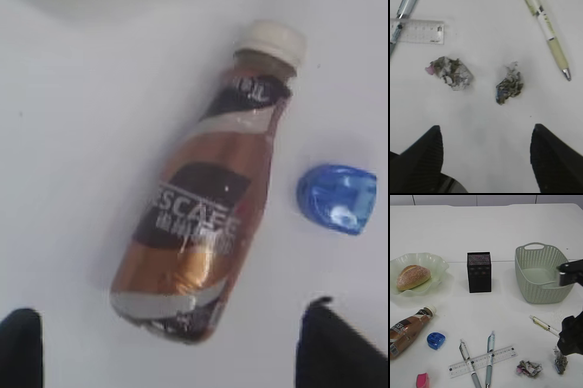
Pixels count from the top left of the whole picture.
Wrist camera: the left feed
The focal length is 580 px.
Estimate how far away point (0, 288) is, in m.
0.319
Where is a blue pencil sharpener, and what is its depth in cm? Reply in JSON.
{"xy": [338, 198], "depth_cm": 31.5}
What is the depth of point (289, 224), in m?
0.331
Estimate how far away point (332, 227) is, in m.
0.317
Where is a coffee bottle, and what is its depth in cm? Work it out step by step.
Pixel: (203, 221)
Opposite edges: (152, 331), (283, 25)
Span in pixels = sqrt((283 - 152)^2 + (331 - 25)^2) = 333 px
Actual span ≈ 16.0 cm
Depth = focal length * actual span / span in pixels = 580 * 16.0 / 333 = 27.9 cm
